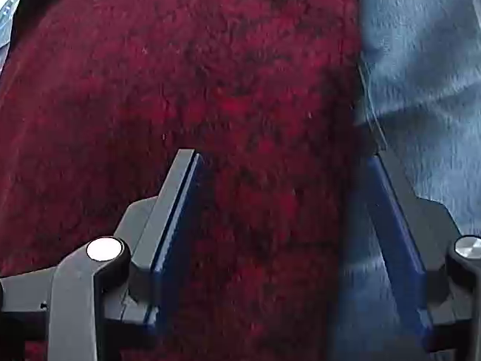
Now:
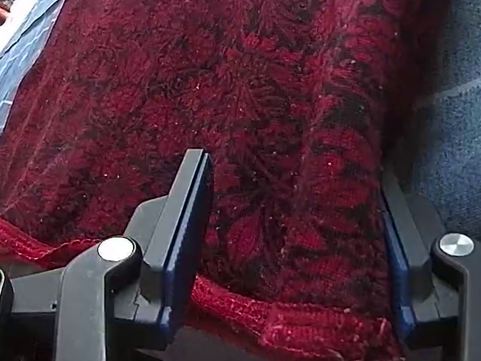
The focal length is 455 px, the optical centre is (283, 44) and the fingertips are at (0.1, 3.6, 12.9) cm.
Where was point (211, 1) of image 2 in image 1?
[131, 134]
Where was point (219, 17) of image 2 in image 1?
[138, 154]
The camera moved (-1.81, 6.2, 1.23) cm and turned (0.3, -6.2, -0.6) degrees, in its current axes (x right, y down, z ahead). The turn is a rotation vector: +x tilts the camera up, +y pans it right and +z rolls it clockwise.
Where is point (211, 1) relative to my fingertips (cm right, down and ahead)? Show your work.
In image 1: (131, 134)
Lens distortion: small
Corrected for the turn = (131, 134) rotated by (-0.3, 6.2, 0.6) degrees = (183, 132)
Shift in y = 132 - 1 = 131 px
Pixels from centre = 132 - 44 = 88 px
Depth = (focal length · move down - pixels from centre · move ahead) / shift = (455 · 6.2 - 88 · 1.23) / 131 = (2821 - 108.24) / 131 = 2712.76 / 131 = 20.7 cm
Right of the camera = (x - centre x) · depth / focal length = (211 - 283) · 20.7 / 455 = -3.3 cm
Down from the camera = (y - centre y) · depth / focal length = (1 - 44) · 20.7 / 455 = -2.0 cm
From the fingertips = (right, down, depth) - fingertips = (-3.3, -2.0, 20.7) - (0.1, 3.6, 12.9) = (-3.4, -5.6, 7.8) cm
If I closed now, would that point be between the fingertips? no
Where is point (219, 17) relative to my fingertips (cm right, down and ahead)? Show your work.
In image 1: (138, 154)
Lens distortion: noticeable, but triangulation still works here
Corrected for the turn = (138, 154) rotated by (-0.3, 6.2, 0.6) degrees = (189, 152)
Shift in y = 152 - 17 = 135 px
Pixels from centre = 152 - 44 = 108 px
Depth = (focal length · move down - pixels from centre · move ahead) / shift = (455 · 6.2 - 108 · 1.23) / 135 = (2821 - 132.84) / 135 = 2688.16 / 135 = 19.9 cm
Right of the camera = (x - centre x) · depth / focal length = (219 - 283) · 19.9 / 455 = -2.8 cm
Down from the camera = (y - centre y) · depth / focal length = (17 - 44) · 19.9 / 455 = -1.2 cm
From the fingertips = (right, down, depth) - fingertips = (-2.8, -1.2, 19.9) - (0.1, 3.6, 12.9) = (-2.9, -4.8, 7.0) cm
If I closed now, would that point be between the fingertips? no
